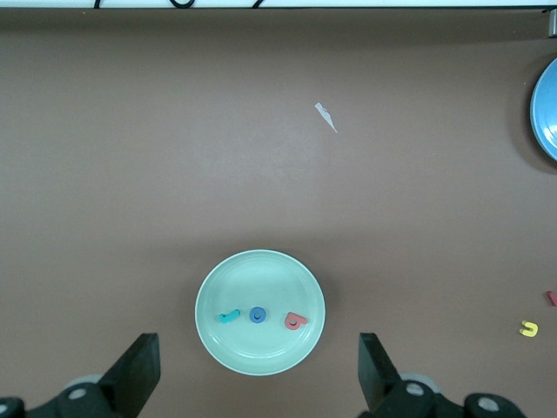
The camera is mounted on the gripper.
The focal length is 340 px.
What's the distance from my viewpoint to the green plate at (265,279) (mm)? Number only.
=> 531
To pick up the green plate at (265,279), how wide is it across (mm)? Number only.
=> 197
